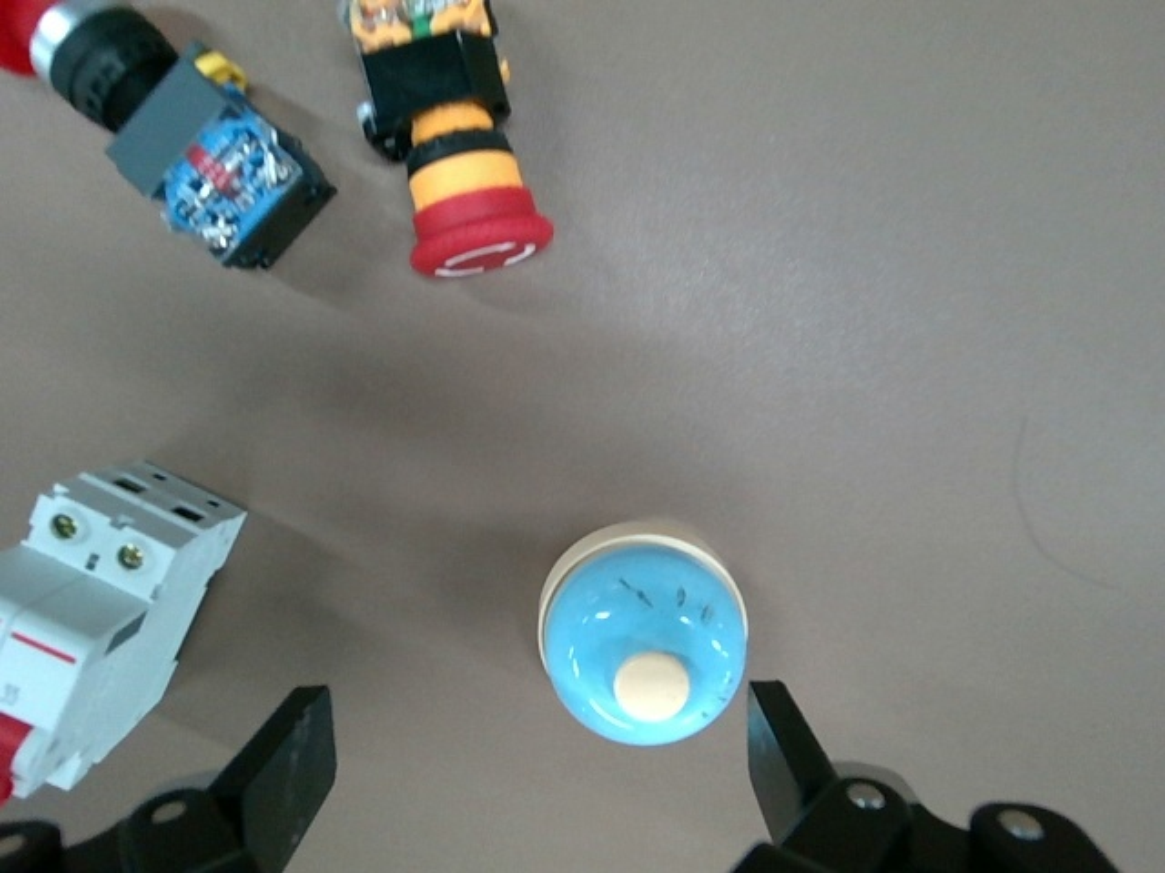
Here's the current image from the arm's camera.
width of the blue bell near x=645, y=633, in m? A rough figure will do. 0.06 m
